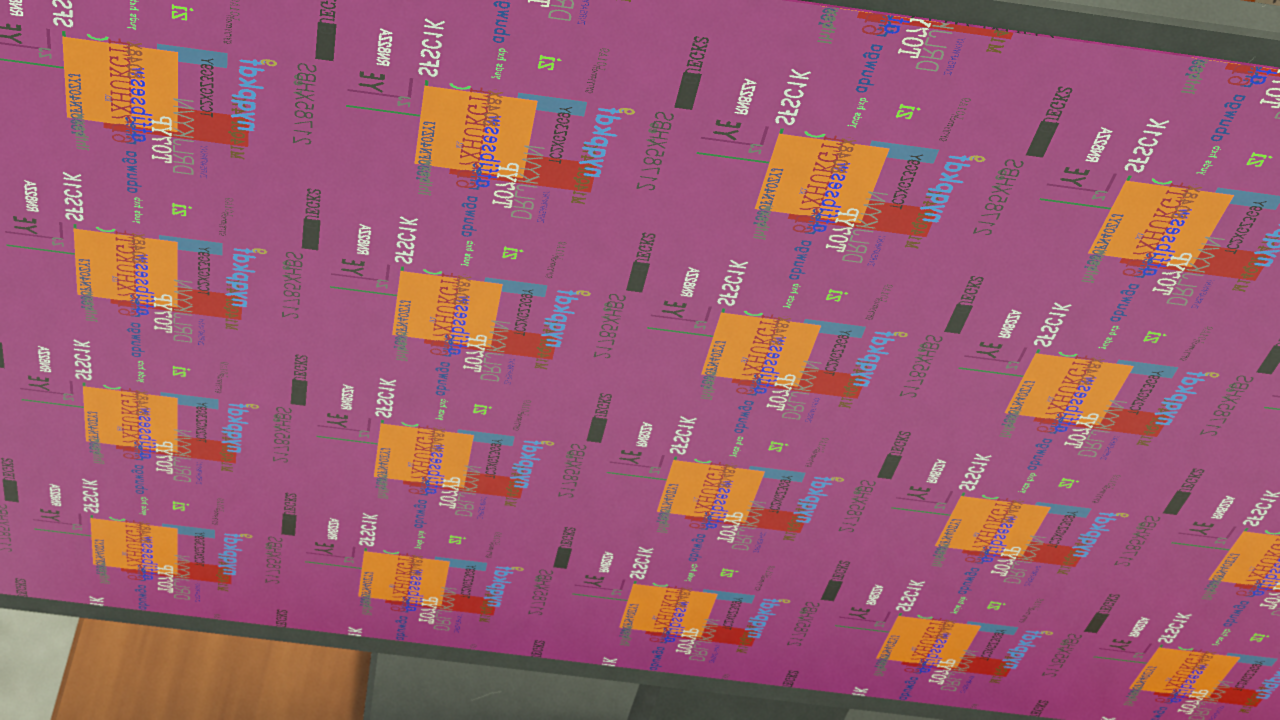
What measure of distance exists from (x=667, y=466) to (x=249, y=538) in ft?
0.390

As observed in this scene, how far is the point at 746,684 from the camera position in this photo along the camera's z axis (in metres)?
0.799

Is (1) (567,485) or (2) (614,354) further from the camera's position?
(1) (567,485)

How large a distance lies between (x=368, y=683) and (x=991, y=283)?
36.0cm

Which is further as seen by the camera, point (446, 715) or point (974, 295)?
point (446, 715)

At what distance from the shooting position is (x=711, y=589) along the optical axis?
0.746m

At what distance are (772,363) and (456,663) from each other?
0.984 ft

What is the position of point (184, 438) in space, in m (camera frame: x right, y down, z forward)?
(-0.109, 0.019, 0.694)

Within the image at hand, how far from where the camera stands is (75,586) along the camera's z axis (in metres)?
0.771

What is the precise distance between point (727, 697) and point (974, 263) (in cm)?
26.1

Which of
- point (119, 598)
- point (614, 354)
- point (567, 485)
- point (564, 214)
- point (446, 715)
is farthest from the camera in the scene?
point (446, 715)

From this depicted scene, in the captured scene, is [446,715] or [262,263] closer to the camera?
[262,263]

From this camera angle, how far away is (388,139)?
1.893ft

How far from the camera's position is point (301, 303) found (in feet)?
2.083

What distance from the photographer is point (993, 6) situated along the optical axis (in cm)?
52.7

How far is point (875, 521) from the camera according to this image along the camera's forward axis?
707mm

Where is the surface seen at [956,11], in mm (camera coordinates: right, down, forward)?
(58, -64, 529)

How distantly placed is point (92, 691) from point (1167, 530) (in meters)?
0.367

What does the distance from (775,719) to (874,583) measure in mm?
117

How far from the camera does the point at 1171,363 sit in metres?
0.632

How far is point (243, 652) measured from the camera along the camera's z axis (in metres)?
0.917

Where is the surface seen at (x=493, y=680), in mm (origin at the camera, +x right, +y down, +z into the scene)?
(-46, 101, 913)

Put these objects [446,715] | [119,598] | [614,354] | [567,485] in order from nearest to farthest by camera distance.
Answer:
1. [614,354]
2. [567,485]
3. [119,598]
4. [446,715]
